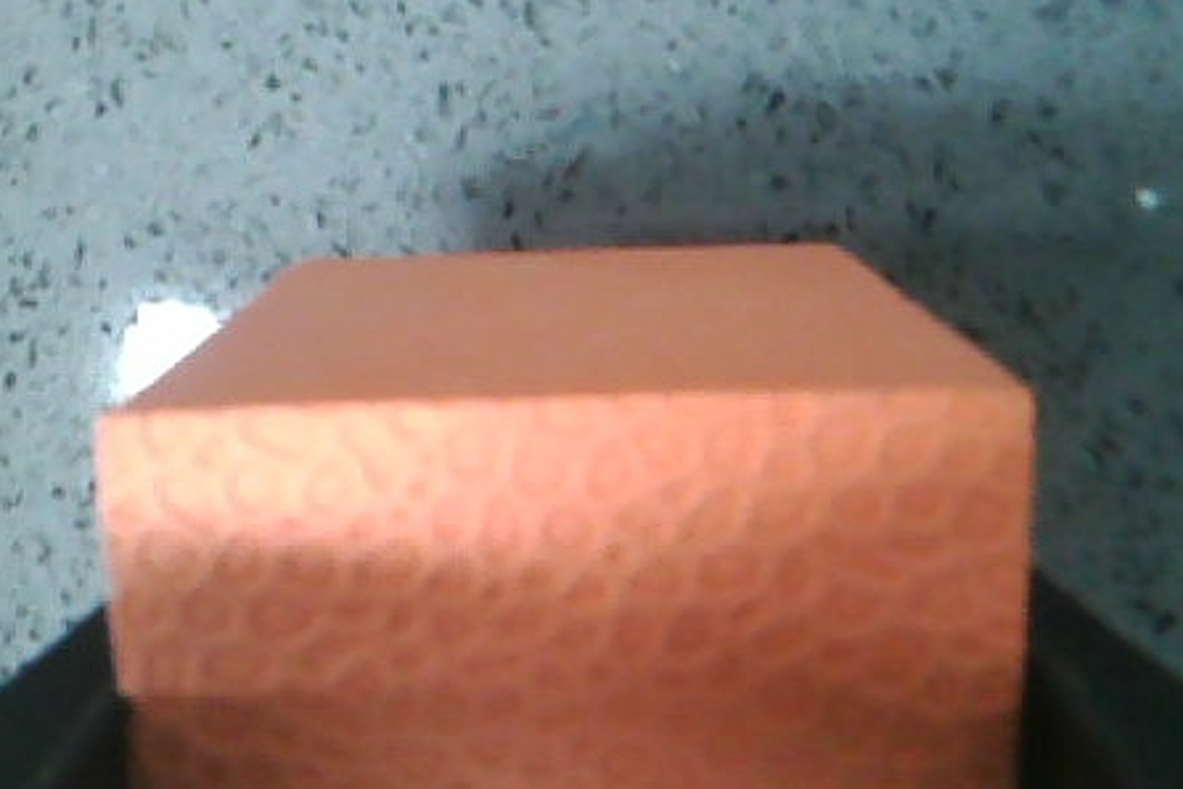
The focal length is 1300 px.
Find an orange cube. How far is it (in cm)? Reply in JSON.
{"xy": [551, 575], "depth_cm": 8.6}
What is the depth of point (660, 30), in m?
0.161
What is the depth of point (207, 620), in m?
0.085
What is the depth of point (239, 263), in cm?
17.2
